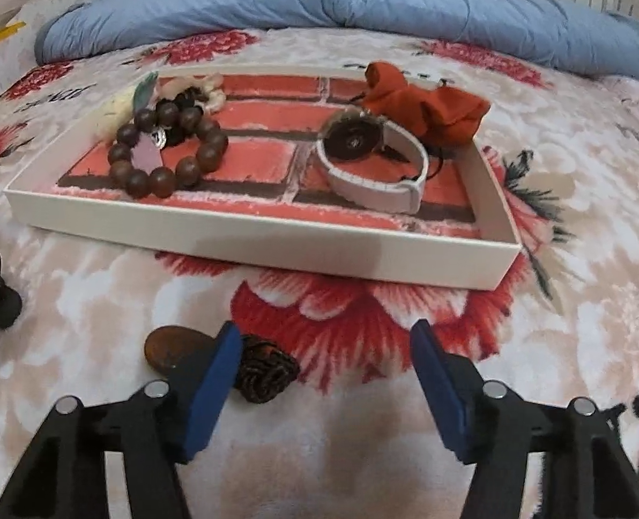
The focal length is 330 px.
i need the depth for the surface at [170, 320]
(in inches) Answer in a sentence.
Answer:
The surface at [170, 320] has a depth from the camera of 6 in.
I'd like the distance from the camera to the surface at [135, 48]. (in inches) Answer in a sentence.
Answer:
In this image, the depth of the surface at [135, 48] is roughly 24 in.
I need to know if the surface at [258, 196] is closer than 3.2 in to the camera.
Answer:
No.
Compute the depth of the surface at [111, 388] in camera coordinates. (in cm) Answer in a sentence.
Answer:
From the lens, the surface at [111, 388] is about 12 cm away.
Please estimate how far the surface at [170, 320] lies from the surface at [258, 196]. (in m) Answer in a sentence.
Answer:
The straight-line distance between the surface at [170, 320] and the surface at [258, 196] is 0.09 m.
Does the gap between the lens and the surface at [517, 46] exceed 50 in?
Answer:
No.
